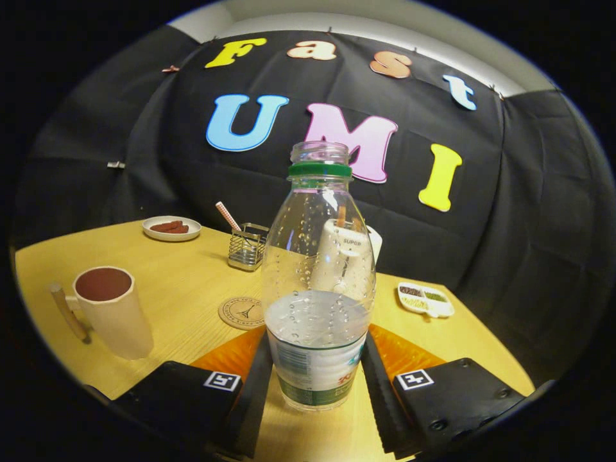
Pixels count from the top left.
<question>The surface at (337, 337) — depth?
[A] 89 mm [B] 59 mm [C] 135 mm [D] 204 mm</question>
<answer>[A]</answer>
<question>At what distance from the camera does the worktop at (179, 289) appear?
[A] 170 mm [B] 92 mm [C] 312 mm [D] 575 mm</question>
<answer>[C]</answer>
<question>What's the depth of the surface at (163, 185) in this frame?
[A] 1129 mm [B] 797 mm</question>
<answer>[B]</answer>
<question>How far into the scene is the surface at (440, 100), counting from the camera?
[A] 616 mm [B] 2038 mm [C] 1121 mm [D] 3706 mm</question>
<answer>[A]</answer>
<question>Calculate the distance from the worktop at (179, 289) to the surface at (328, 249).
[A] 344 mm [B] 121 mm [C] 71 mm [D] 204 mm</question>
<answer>[A]</answer>
